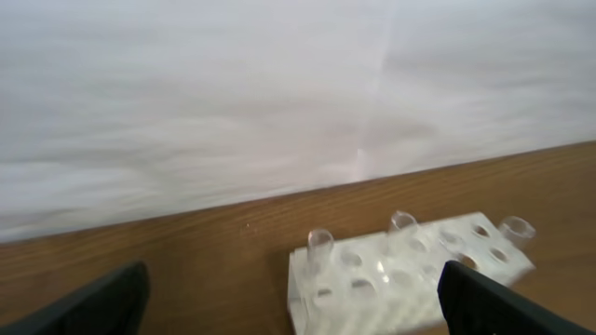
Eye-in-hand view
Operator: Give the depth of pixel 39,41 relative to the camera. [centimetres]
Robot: That's 21.4 cm.
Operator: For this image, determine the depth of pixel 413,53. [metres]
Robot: Its depth is about 0.304 m.
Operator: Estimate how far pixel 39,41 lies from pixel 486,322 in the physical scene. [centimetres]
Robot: That's roughly 29.7 cm.
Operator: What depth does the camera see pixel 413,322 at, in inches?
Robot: It's about 10.9 in away.
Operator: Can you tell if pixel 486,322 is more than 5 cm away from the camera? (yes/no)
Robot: Yes.
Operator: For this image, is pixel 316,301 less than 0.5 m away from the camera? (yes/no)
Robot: Yes.
